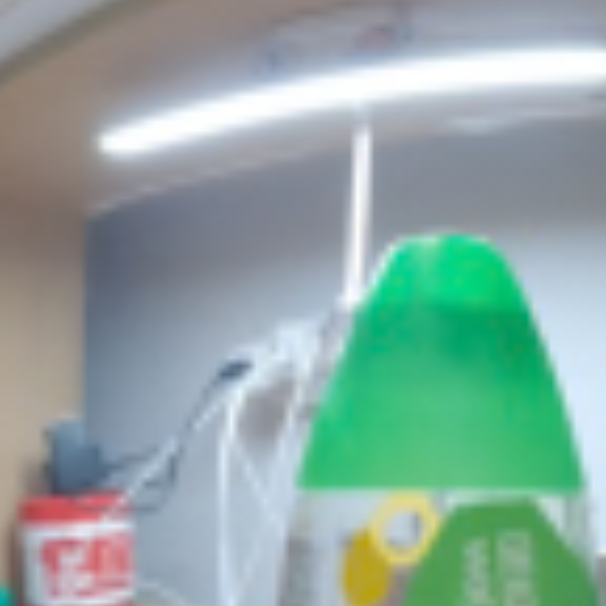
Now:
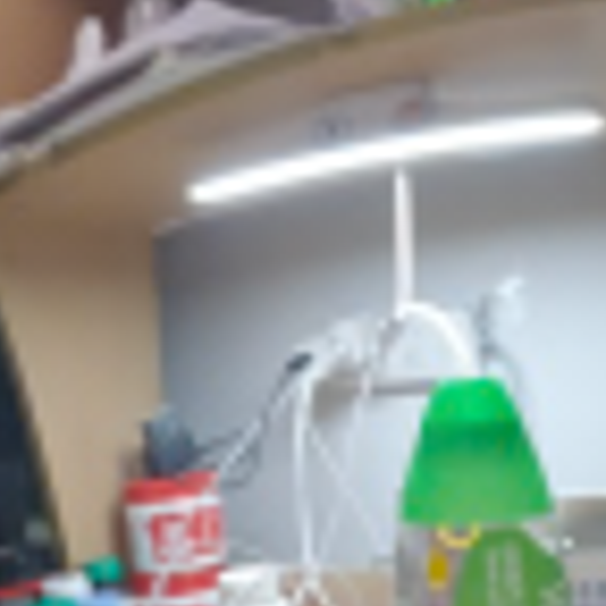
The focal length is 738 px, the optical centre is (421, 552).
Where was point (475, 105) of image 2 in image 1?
[460, 41]
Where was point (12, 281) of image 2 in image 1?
out of view
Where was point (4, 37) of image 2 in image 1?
out of view
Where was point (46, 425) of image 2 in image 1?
out of view
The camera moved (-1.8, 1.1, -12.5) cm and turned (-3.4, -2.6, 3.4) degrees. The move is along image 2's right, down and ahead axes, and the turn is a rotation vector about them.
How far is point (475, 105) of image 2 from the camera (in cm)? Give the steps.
Match in image 1: (460, 41)
Lens distortion: too large to triangulate
Estimated depth ≈ 42.5 cm
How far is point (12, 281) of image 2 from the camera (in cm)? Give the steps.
Match in image 1: out of view, so can't triangulate
Estimated depth ≈ 56.4 cm
